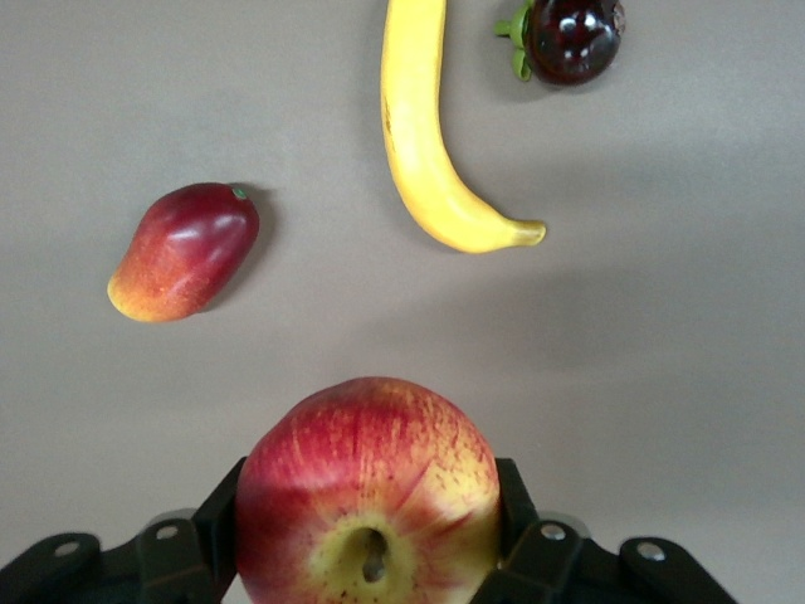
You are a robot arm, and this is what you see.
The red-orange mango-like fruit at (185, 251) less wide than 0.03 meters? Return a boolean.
false
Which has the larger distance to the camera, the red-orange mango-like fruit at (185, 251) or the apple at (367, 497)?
the red-orange mango-like fruit
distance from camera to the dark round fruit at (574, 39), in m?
0.271 meters
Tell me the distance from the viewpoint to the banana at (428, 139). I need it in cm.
30.0 centimeters
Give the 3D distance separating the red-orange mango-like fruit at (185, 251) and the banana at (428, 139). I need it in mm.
168 millimeters
